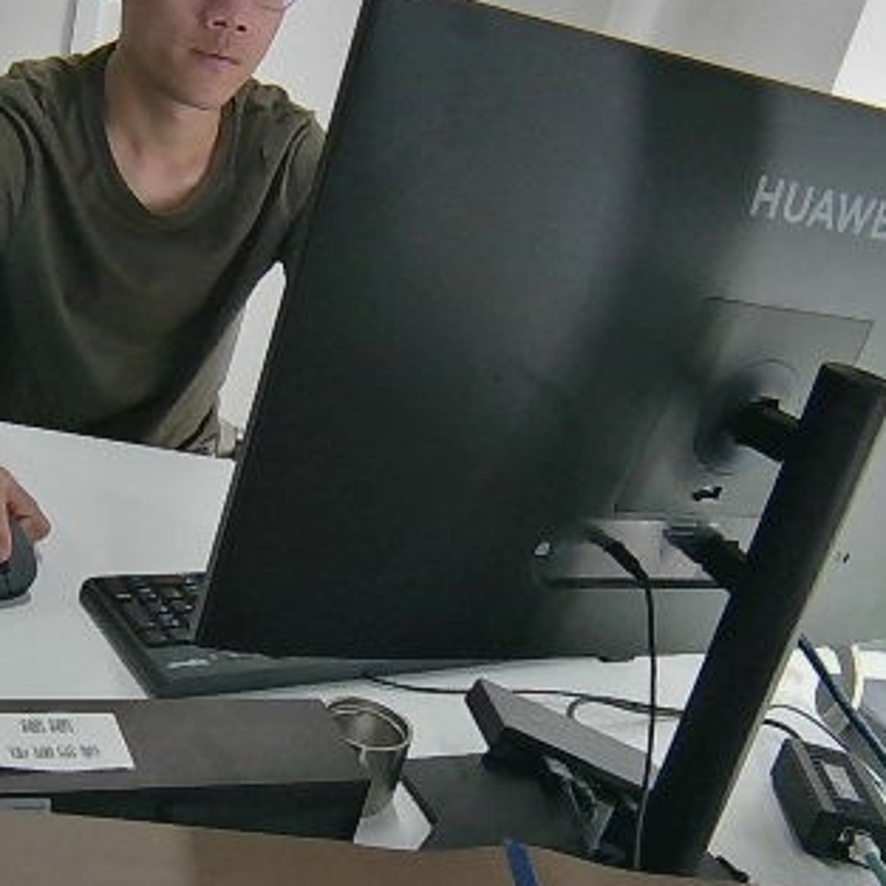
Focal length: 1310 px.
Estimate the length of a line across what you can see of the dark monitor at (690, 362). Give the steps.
True span ≈ 31.5 cm
Edge pixels: (612, 656), (767, 79)
Span in the image = √((767 - 612)² + (656 - 79)²) = 597 px
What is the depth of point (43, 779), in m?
0.64
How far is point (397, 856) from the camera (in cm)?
58.8
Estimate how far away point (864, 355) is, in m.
0.69
